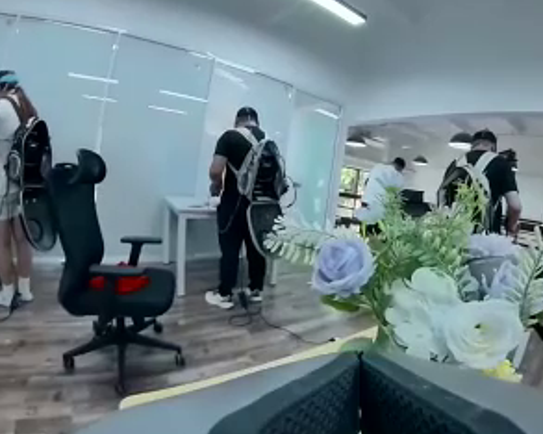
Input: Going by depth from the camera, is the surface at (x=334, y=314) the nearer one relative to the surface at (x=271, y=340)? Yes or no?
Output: no
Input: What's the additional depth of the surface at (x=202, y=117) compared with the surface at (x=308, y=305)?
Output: roughly 2.9 ft
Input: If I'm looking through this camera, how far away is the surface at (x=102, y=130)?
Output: roughly 9.9 ft
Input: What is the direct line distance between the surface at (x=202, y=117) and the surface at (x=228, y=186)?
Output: roughly 5.2 ft
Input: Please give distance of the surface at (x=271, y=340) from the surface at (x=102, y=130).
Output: roughly 9.1 ft
